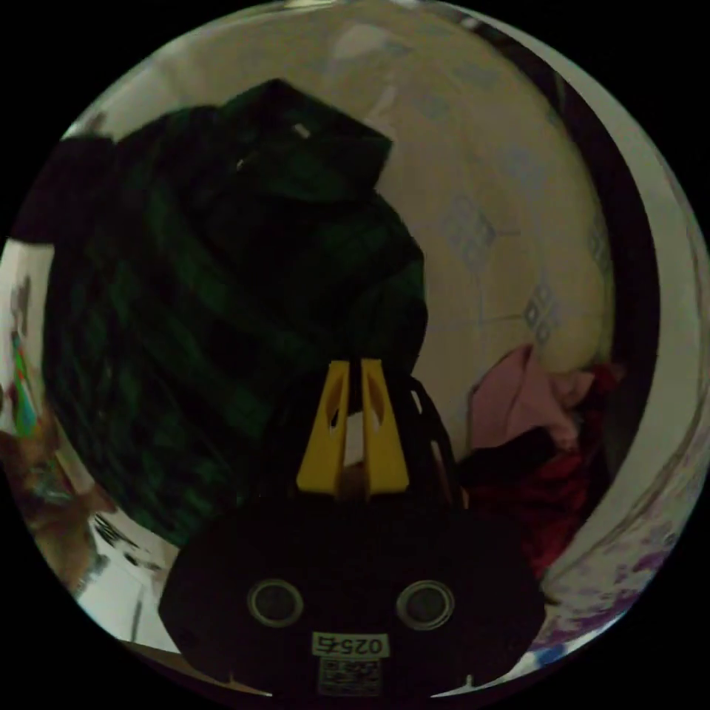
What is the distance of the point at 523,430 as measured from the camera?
0.23 meters

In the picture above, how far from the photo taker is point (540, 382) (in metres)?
0.22

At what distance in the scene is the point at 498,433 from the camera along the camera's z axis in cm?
23.9

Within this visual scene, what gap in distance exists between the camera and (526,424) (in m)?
0.22

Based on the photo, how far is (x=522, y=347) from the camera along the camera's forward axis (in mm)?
219
